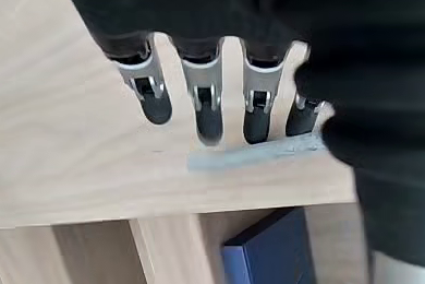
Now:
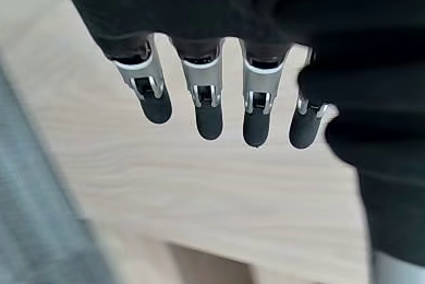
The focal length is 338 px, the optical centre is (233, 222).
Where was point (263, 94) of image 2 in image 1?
on the gripper
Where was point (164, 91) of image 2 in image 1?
on the gripper
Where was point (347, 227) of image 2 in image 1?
hidden
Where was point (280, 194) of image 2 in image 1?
hidden
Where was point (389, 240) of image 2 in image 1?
on the gripper
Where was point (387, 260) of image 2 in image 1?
on the gripper
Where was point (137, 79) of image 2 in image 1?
on the gripper
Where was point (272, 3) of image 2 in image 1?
on the gripper
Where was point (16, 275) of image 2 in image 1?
out of view
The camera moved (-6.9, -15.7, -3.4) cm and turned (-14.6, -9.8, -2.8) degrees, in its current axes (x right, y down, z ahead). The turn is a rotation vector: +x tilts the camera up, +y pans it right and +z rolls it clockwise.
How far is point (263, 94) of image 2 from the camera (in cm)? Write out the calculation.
Match in image 1: it moves with the camera, so can't triangulate
Depth by eye ≈ 15.0 cm
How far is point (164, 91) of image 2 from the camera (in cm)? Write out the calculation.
Match in image 1: it moves with the camera, so can't triangulate
Depth by eye ≈ 15.0 cm
